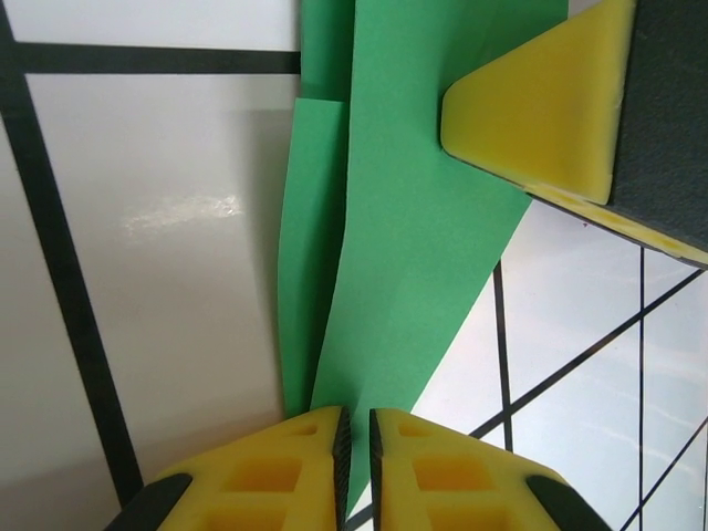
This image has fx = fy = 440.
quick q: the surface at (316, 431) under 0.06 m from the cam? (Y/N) N
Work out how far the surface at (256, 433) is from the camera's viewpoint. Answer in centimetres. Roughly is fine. 8 cm
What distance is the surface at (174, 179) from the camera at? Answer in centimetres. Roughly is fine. 7 cm
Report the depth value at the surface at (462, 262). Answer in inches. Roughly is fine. 4 in
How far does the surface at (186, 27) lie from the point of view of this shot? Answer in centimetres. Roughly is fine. 7 cm
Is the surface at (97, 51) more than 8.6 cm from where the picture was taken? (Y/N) N
